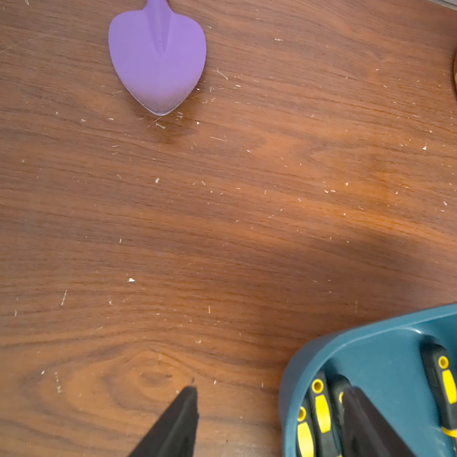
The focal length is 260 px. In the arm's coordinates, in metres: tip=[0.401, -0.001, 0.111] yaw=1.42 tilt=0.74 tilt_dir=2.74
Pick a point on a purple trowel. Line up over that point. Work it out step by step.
Purple trowel: pixel (156, 40)
Spot straight below the gripper: (238, 353)
Offset right in the image ≈ -0.073 m
Offset up in the image ≈ 0.226 m
Image right, in the arm's axes = (cos(yaw), sin(yaw)) = (cos(1.42), sin(1.42)) = (0.150, 0.989)
Image up, in the arm's axes = (-sin(yaw), cos(yaw)) = (-0.989, 0.150)
Move = offset right * image right + offset up * image up = -0.073 * (0.150, 0.989) + 0.226 * (-0.989, 0.150) = (-0.234, -0.038) m
Goal = tip + move = (0.401, -0.001) + (-0.234, -0.038) = (0.167, -0.039) m
Length of the move = sqrt((-0.234)^2 + (-0.038)^2) = 0.237 m
Lined up already (within 0.02 m)? 0.237 >= 0.02, so no
